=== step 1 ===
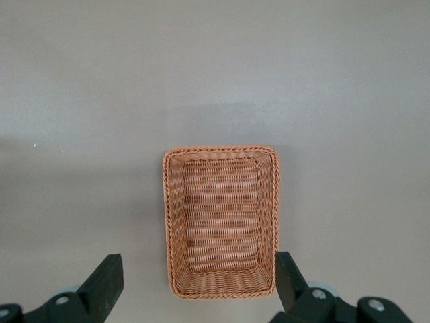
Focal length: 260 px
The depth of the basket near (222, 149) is 55.6 centimetres.
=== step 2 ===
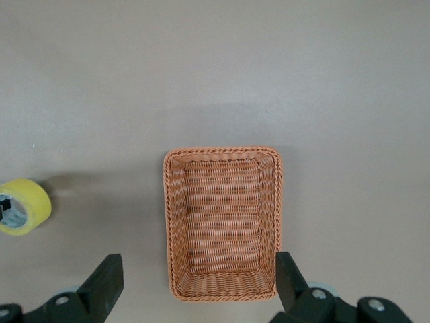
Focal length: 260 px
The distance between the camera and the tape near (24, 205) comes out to 52.3 centimetres.
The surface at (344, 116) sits 57.3 centimetres from the camera.
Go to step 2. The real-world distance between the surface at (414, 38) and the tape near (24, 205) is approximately 88.6 centimetres.
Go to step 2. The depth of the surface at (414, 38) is 55.0 centimetres.
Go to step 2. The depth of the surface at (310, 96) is 56.8 centimetres.
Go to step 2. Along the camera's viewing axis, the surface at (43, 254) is 61.8 centimetres out.
